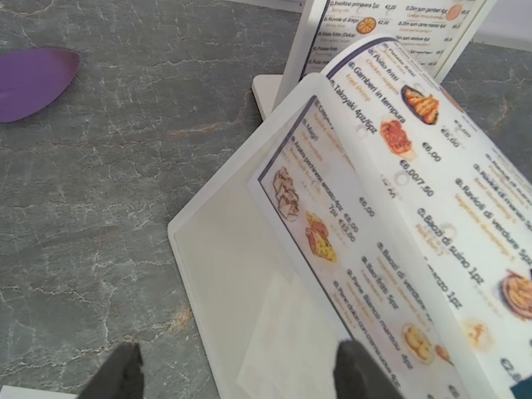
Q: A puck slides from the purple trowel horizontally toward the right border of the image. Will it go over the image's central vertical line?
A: Yes.
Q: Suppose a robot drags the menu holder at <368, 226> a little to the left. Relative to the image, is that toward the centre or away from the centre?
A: Toward the centre.
